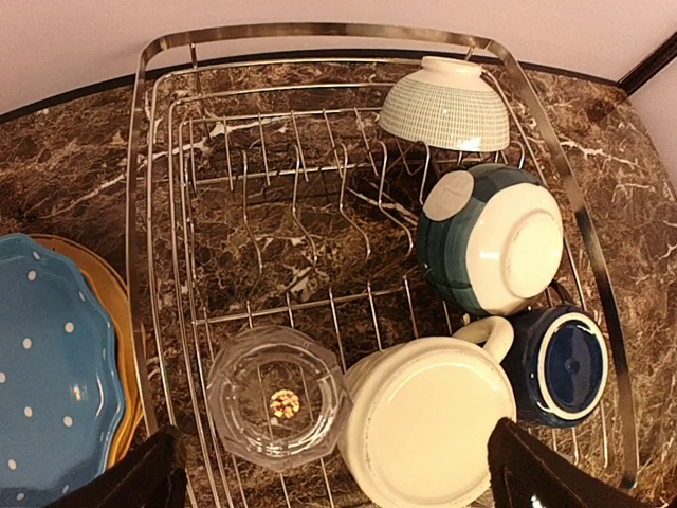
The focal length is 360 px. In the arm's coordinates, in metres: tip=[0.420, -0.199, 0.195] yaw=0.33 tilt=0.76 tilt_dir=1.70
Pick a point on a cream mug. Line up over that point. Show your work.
Cream mug: at (427, 419)
Going straight down, the gripper lands at: (309, 419)
Gap right in the image ≈ 0.060 m
Gap up in the image ≈ -0.005 m
Image right, in the arm's axes = (cos(yaw), sin(yaw)) = (cos(0.33), sin(0.33)) = (0.946, 0.324)
Image up, in the arm's axes = (-sin(yaw), cos(yaw)) = (-0.324, 0.946)
Move = gap right * image right + gap up * image up = 0.060 * (0.946, 0.324) + (-0.005) * (-0.324, 0.946) = (0.058, 0.015) m
Target = tip + move = (0.420, -0.199) + (0.058, 0.015) = (0.478, -0.184) m
Distance to move = sqrt(0.058^2 + 0.015^2) = 0.060 m
Lined up already (within 0.02 m)? 0.060 >= 0.02, so no
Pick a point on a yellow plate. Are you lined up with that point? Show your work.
Yellow plate: at (120, 318)
Going straight down, the gripper lands at: (309, 419)
Gap right in the image ≈ -0.123 m
Gap up in the image ≈ 0.052 m
Image right, in the arm's axes = (cos(yaw), sin(yaw)) = (cos(0.33), sin(0.33)) = (0.946, 0.324)
Image up, in the arm's axes = (-sin(yaw), cos(yaw)) = (-0.324, 0.946)
Move = gap right * image right + gap up * image up = -0.123 * (0.946, 0.324) + 0.052 * (-0.324, 0.946) = (-0.133, 0.009) m
Target = tip + move = (0.420, -0.199) + (-0.133, 0.009) = (0.287, -0.190) m
Distance to move = sqrt((-0.133)^2 + 0.009^2) = 0.133 m
Lined up (within 0.02 m)? 0.133 >= 0.02, so no
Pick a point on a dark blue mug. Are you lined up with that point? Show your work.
Dark blue mug: at (561, 365)
Going straight down, the gripper lands at: (309, 419)
Gap right in the image ≈ 0.156 m
Gap up in the image ≈ 0.015 m
Image right, in the arm's axes = (cos(yaw), sin(yaw)) = (cos(0.33), sin(0.33)) = (0.946, 0.324)
Image up, in the arm's axes = (-sin(yaw), cos(yaw)) = (-0.324, 0.946)
Move = gap right * image right + gap up * image up = 0.156 * (0.946, 0.324) + 0.015 * (-0.324, 0.946) = (0.143, 0.065) m
Target = tip + move = (0.420, -0.199) + (0.143, 0.065) = (0.563, -0.134) m
Distance to move = sqrt(0.143^2 + 0.065^2) = 0.157 m
Lined up (within 0.02 m)? 0.157 >= 0.02, so no
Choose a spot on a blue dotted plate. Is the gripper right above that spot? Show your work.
Blue dotted plate: at (49, 372)
Going straight down, the gripper lands at: (309, 419)
Gap right in the image ≈ -0.171 m
Gap up in the image ≈ 0.008 m
Image right, in the arm's axes = (cos(yaw), sin(yaw)) = (cos(0.33), sin(0.33)) = (0.946, 0.324)
Image up, in the arm's axes = (-sin(yaw), cos(yaw)) = (-0.324, 0.946)
Move = gap right * image right + gap up * image up = -0.171 * (0.946, 0.324) + 0.008 * (-0.324, 0.946) = (-0.164, -0.048) m
Target = tip + move = (0.420, -0.199) + (-0.164, -0.048) = (0.256, -0.247) m
Distance to move = sqrt((-0.164)^2 + (-0.048)^2) = 0.171 m
Lined up (within 0.02 m)? 0.171 >= 0.02, so no
